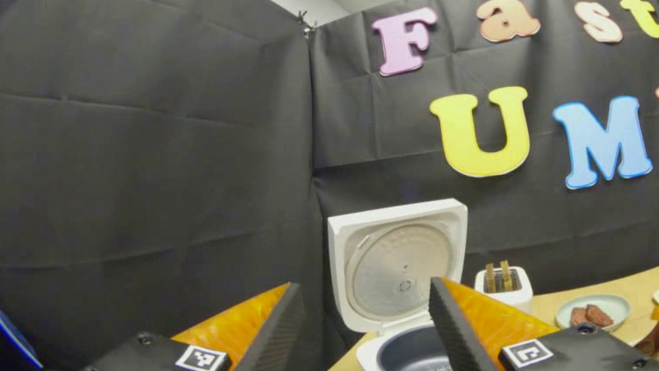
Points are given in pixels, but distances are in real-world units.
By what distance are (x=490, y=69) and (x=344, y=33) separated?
0.75 metres

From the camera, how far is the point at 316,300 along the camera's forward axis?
108.5 centimetres

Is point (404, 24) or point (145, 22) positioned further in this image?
point (404, 24)

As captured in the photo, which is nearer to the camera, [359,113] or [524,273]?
[524,273]

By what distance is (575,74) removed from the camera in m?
0.61

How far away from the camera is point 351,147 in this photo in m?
1.12

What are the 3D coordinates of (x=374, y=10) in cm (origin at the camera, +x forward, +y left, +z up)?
(112.0, -20.3, 97.8)

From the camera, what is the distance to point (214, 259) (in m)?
0.79

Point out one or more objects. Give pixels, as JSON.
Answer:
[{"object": "wooden spoon", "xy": [651, 338]}]

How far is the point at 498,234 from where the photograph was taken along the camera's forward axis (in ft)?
2.60

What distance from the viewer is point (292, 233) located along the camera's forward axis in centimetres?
106.4

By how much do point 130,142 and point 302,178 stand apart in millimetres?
704

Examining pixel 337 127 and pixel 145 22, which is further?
pixel 337 127

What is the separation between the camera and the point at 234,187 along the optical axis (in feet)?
2.93

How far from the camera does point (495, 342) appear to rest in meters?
0.08

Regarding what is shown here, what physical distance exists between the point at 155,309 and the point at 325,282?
72.4 centimetres

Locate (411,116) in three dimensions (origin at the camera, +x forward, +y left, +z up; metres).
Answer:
(0.981, -0.304, 0.289)

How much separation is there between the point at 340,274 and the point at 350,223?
9.8 centimetres
